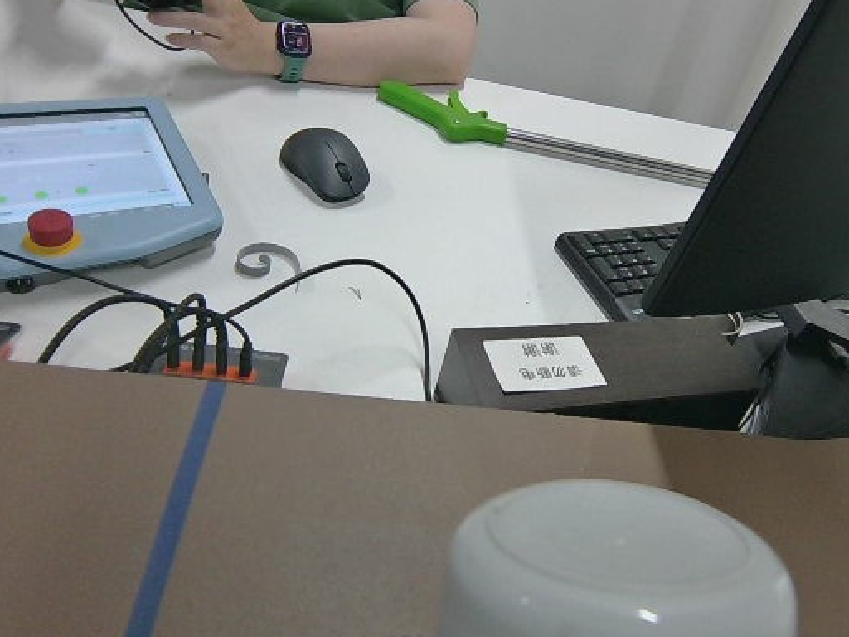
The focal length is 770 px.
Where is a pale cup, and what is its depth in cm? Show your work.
Position in the image: (624, 568)
Edge pixels: (450, 566), (785, 566)
Span in the image = 785 - 450 = 335 px
Actual span ≈ 8.4 cm
Distance = focal length × actual span / span in the image = 770 × 8.4 / 335 = 19.3 cm
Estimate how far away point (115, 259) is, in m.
0.57
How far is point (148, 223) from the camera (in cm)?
60.2
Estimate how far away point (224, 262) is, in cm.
63.5
